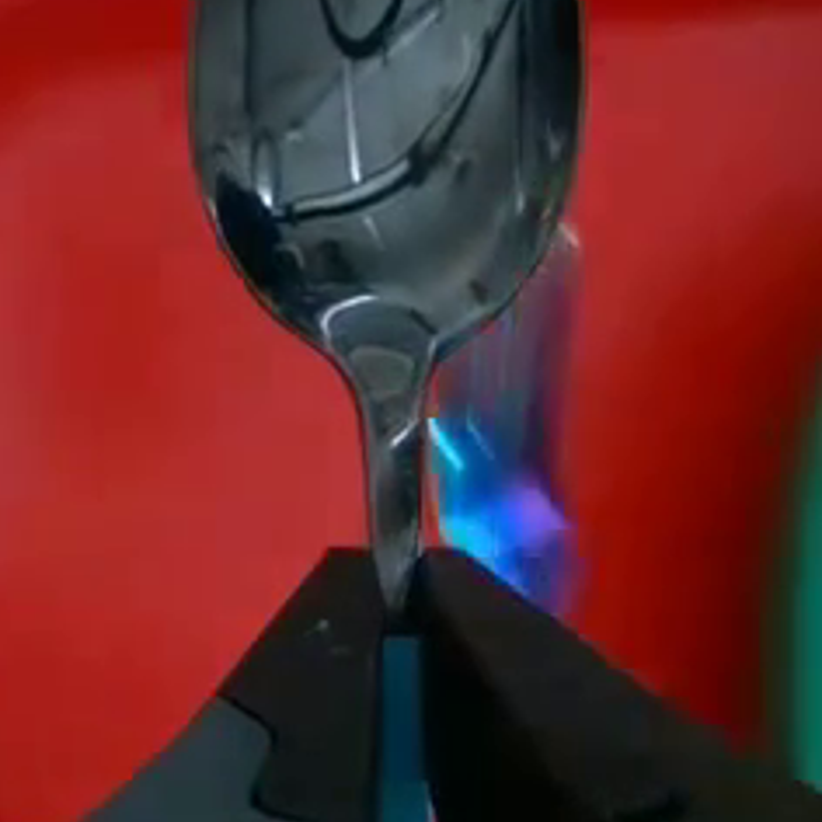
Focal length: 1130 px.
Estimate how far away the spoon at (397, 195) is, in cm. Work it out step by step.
Actual span: about 3.5 cm
Opposite edges: (203, 195), (565, 195)
Apparent span = 565 - 203 = 362 px
Depth = focal length * actual span / apparent span = 1130 * 3.5 / 362 = 10.9 cm
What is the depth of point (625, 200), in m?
0.225
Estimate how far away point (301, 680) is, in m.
0.075
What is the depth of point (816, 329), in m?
0.239
